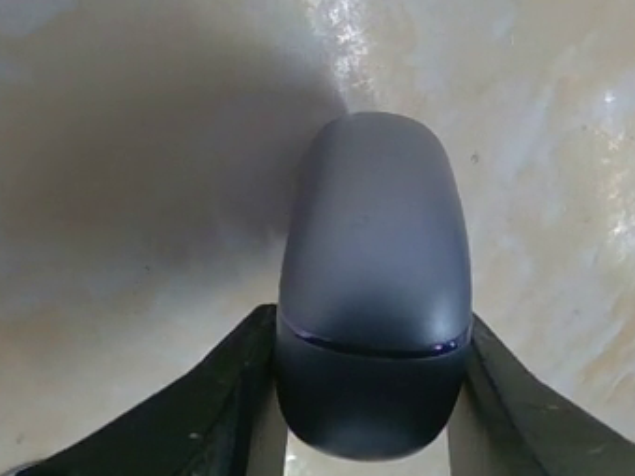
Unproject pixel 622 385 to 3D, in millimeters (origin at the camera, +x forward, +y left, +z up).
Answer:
(260, -100, -48)

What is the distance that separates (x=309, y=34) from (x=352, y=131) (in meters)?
0.026

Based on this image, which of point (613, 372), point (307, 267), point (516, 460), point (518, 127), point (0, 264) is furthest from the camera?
point (613, 372)

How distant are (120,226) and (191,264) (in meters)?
0.017

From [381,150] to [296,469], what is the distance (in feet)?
0.337

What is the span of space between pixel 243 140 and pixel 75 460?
0.253 ft

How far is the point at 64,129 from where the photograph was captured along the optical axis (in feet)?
0.426

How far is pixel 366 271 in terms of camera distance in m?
0.103

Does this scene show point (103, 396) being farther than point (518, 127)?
No

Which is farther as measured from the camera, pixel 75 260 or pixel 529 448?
pixel 75 260

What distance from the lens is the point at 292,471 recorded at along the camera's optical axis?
0.195m

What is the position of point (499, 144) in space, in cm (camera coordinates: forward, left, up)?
(18.0, -4.1, 2.1)

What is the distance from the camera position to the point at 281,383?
0.363 ft

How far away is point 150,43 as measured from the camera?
13.0 centimetres

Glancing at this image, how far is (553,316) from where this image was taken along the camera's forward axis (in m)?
0.221

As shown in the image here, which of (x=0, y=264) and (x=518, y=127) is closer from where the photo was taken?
(x=0, y=264)

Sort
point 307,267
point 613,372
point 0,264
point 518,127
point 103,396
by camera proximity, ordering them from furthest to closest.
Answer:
point 613,372 > point 518,127 > point 103,396 > point 0,264 > point 307,267

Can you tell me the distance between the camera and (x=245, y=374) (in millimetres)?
108

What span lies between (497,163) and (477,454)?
9.2 centimetres

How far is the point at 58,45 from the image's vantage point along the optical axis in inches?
4.86

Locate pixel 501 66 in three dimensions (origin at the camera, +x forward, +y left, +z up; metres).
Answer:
(0.169, -0.039, 0.037)

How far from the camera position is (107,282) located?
0.146 meters
